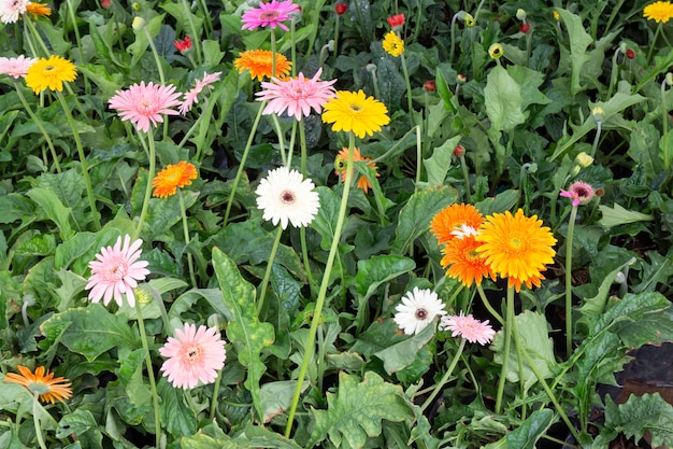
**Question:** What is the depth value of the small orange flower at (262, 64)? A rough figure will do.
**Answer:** approximately 171 centimeters

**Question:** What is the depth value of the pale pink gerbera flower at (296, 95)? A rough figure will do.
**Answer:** approximately 137 centimeters

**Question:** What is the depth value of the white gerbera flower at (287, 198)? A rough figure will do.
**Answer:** approximately 134 centimeters

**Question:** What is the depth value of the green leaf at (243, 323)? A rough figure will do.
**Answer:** approximately 142 centimeters

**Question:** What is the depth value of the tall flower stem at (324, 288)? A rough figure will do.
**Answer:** approximately 132 centimeters

